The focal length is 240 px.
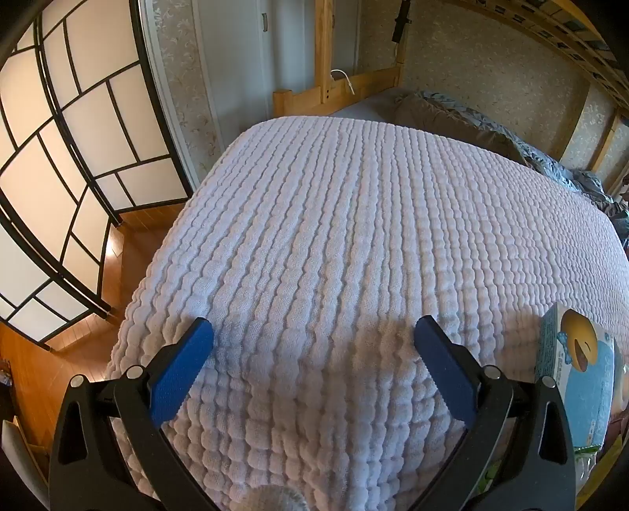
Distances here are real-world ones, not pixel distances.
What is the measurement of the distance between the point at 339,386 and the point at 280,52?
142.0 centimetres

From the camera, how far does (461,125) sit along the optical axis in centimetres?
81.3

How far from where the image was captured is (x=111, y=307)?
3.068ft

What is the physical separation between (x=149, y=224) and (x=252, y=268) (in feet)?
4.527

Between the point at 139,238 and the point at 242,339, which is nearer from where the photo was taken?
the point at 242,339

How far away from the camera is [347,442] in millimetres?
85

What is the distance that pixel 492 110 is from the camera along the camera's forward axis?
126.1 cm

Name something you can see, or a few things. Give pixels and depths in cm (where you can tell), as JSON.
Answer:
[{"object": "white mat", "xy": [334, 236], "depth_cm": 15.1}, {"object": "blue box", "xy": [578, 377]}]

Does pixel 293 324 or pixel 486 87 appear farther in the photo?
pixel 486 87

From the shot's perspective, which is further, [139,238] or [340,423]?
[139,238]

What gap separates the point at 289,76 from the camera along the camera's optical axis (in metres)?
1.081

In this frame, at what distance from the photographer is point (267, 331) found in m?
0.116

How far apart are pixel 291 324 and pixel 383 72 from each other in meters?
1.722

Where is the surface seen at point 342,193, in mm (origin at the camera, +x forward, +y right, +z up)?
(175, 21, 47)

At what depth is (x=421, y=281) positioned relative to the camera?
13.2cm

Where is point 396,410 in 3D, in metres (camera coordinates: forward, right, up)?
(0.093, 0.039, -0.073)

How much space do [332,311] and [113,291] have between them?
56.15 inches

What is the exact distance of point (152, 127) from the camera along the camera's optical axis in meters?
0.698
